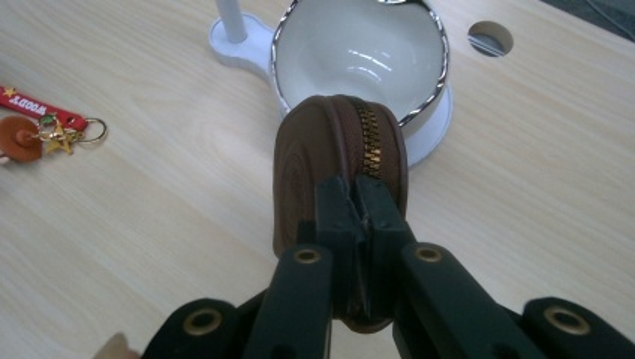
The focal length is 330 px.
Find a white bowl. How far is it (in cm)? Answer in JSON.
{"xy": [358, 48], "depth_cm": 27.9}
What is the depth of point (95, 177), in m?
0.29
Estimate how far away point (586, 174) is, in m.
0.31
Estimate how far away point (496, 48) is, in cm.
36.1
